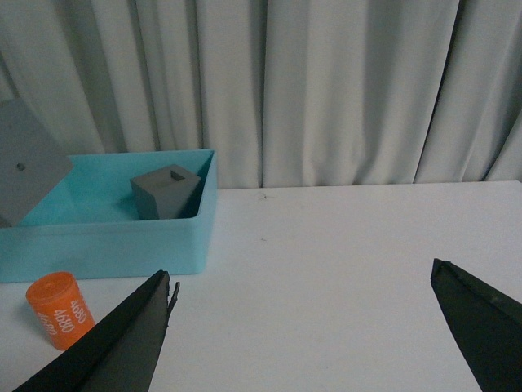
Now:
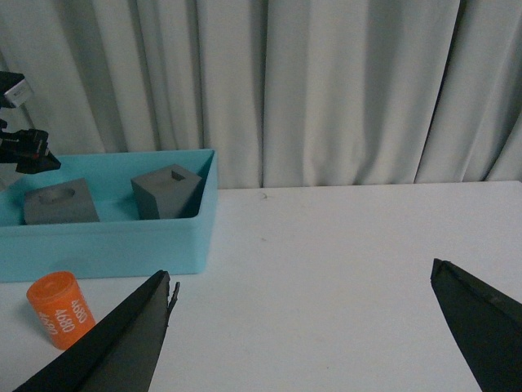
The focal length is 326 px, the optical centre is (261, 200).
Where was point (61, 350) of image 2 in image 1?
[60, 351]
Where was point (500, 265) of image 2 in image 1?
[500, 265]
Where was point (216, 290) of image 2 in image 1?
[216, 290]
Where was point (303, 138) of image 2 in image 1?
[303, 138]
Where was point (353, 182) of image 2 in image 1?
[353, 182]
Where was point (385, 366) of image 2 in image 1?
[385, 366]
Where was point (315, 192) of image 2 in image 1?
[314, 192]
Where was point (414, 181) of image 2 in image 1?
[414, 181]
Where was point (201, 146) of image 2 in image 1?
[200, 146]
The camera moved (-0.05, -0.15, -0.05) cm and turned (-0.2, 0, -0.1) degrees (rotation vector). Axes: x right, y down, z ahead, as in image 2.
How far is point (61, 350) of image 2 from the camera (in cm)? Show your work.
Match in image 1: (60, 351)
Lens distortion: small
Corrected for the turn = (60, 351) rotated by (0.2, 0, 0.1) degrees = (60, 349)
Parallax in x = 60 − 61 = -1 px, too small to triangulate
Depth by eye ≈ 38.2 cm
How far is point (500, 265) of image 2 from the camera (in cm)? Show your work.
Match in image 1: (500, 265)
Lens distortion: small
Corrected for the turn = (500, 265) rotated by (0.2, 0, 0.1) degrees = (500, 264)
Parallax in y = 264 − 265 = -1 px, too small to triangulate
Depth by eye ≈ 49.8 cm
